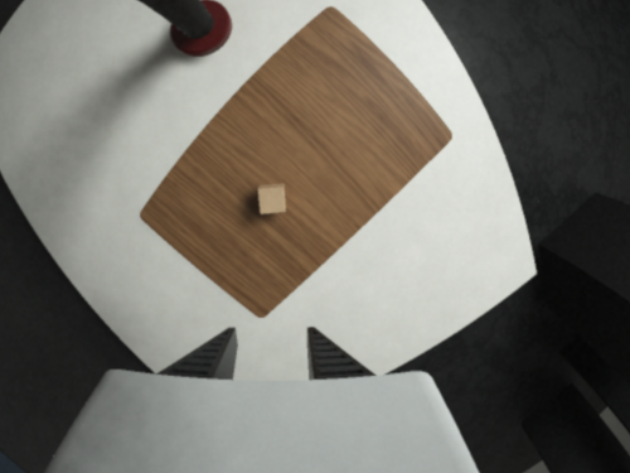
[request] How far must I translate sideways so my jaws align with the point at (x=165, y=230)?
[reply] 19.1 cm left
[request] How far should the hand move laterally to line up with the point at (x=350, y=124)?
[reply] 9.5 cm right
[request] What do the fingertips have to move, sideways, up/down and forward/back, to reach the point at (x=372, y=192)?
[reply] 13.1 cm right / 1.1 cm up / 32.7 cm forward
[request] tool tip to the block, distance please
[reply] 29.3 cm
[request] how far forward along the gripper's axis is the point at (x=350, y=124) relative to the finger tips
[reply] 32.6 cm
